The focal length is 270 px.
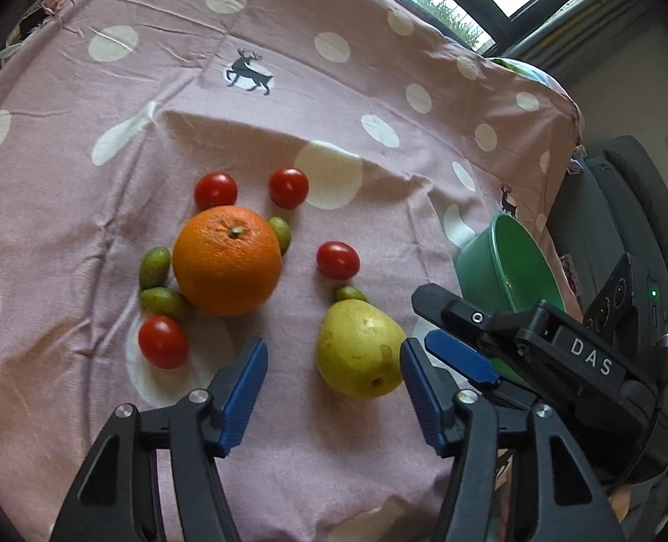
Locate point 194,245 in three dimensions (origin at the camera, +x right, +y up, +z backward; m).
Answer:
(-0.067, 0.012, -0.119)

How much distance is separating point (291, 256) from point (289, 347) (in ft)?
0.22

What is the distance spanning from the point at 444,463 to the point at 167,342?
200 millimetres

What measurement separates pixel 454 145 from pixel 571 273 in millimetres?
466

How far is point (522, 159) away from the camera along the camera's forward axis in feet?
1.63

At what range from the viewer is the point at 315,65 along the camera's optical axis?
322mm

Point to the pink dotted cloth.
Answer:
(93, 131)

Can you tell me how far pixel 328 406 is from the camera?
159mm

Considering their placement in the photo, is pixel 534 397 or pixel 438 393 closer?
pixel 438 393

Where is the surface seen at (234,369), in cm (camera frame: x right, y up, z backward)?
(-3.6, -3.6, -9.1)

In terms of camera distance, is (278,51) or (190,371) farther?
(278,51)

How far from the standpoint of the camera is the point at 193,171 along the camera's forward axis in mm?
173

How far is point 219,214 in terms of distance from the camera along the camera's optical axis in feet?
0.43

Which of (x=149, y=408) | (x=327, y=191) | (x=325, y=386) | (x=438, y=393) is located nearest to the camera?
(x=438, y=393)

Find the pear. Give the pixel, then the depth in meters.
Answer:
(358, 349), 0.133 meters

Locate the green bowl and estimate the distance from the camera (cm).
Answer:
(522, 255), 30.4 cm

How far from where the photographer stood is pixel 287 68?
0.957ft

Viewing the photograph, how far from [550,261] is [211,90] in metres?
0.80

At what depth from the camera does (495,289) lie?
0.653 ft

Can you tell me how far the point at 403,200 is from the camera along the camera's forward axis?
0.27 metres
